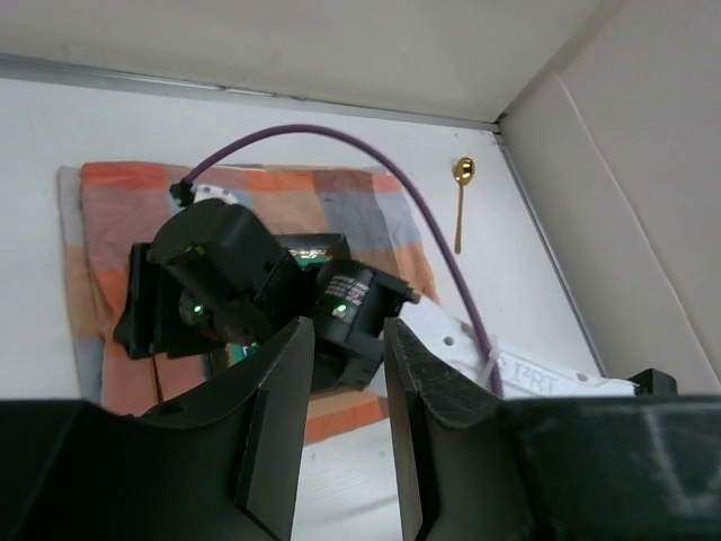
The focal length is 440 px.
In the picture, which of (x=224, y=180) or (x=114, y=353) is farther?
(x=224, y=180)

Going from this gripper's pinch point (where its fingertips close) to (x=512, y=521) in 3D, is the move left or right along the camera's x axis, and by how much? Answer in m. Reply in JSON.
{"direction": "right", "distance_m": 0.019}

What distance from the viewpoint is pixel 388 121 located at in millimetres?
801

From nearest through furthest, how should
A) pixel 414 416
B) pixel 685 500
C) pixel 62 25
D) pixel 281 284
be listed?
pixel 685 500 < pixel 414 416 < pixel 281 284 < pixel 62 25

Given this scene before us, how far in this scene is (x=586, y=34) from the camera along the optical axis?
801mm

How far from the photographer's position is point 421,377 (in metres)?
0.091

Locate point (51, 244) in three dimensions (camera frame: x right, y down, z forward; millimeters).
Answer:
(-335, -35, 468)

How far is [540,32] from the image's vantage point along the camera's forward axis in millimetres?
772

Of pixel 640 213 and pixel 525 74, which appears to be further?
pixel 525 74

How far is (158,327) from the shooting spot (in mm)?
361

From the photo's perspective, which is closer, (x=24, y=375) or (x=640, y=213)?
(x=24, y=375)

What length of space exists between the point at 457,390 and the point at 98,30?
659mm

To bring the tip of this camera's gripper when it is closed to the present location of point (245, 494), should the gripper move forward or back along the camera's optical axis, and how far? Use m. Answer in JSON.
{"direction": "back", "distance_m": 0.079}

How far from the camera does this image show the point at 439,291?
2.234 ft

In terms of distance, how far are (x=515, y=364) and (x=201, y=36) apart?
578 millimetres

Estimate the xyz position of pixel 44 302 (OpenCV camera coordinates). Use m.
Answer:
(-0.325, 0.026, 0.443)

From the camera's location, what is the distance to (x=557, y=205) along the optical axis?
0.891 metres

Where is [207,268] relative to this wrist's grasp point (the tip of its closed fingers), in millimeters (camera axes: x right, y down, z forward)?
(-93, -21, 129)

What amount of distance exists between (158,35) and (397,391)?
63.7cm

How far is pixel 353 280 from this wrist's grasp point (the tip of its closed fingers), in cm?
15.2

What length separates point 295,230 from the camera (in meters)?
0.597

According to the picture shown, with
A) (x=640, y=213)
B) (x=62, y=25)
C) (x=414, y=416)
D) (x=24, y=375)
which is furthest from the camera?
(x=640, y=213)

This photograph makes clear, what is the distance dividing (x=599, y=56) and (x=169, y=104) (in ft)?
2.434

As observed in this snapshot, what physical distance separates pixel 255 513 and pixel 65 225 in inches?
20.19

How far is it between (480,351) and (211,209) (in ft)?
0.668

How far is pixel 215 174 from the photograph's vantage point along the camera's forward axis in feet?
1.891

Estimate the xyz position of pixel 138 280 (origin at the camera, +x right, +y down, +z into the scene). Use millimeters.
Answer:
(-186, 3, 362)
